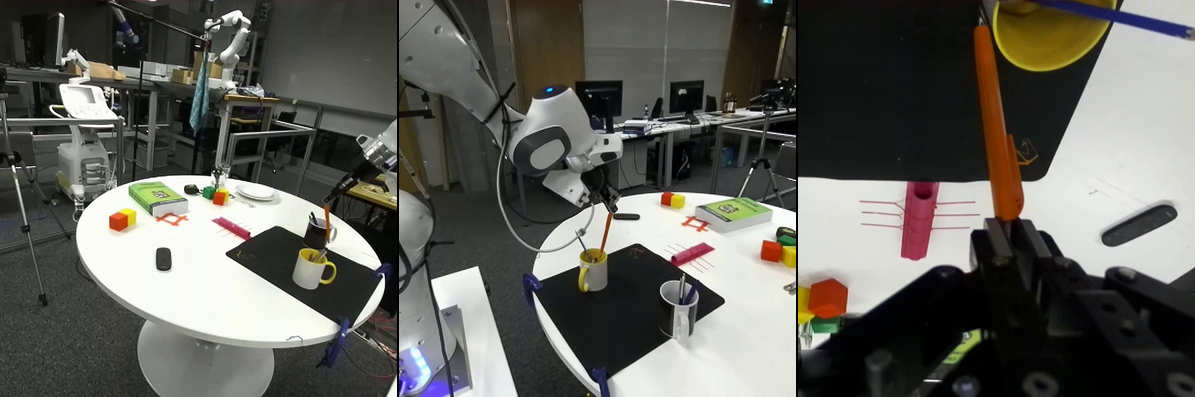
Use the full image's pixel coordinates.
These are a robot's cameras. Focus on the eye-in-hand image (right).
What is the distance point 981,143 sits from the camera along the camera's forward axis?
18.22 inches

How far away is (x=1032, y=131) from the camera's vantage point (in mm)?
464

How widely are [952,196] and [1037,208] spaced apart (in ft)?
0.437

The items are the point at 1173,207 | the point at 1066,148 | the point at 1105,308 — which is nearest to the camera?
the point at 1105,308

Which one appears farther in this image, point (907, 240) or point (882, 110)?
point (907, 240)

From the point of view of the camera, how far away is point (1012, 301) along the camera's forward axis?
10.1cm

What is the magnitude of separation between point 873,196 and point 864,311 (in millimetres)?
371

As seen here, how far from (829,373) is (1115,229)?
616mm

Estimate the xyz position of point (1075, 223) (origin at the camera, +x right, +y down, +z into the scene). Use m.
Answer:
(0.122, 0.040, 0.631)

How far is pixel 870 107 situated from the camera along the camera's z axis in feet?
1.291

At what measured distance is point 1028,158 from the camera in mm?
496

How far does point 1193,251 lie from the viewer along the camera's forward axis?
754 mm

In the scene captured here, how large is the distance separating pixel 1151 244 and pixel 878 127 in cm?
52.3

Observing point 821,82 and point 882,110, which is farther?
point 882,110

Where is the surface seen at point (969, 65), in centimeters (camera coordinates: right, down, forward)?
(-2.8, -13.5, 38.1)

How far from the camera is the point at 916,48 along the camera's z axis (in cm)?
35.6

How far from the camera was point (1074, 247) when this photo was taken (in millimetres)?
685
